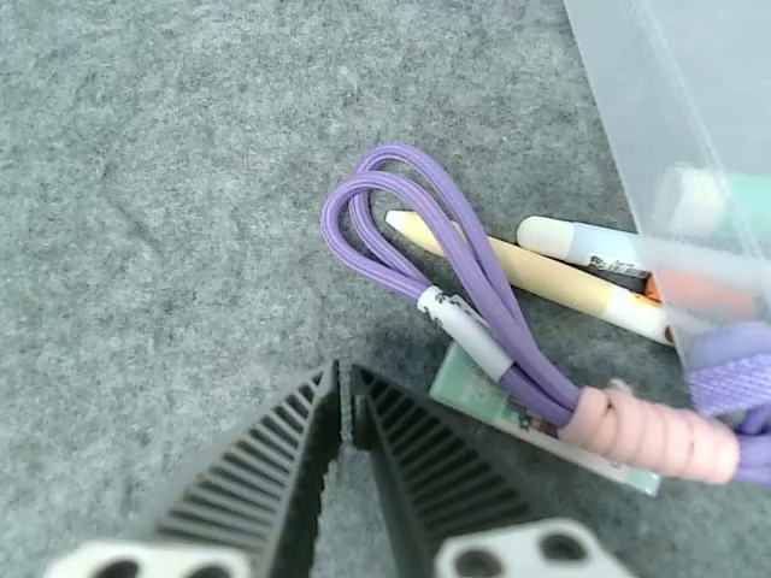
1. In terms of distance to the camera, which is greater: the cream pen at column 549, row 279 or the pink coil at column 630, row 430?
The cream pen
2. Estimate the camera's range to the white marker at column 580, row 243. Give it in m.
About 0.161m
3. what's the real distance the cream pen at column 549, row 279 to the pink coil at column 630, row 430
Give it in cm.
About 5.1cm
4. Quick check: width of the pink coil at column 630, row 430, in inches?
About 0.6in
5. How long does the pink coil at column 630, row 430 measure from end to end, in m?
About 0.036m
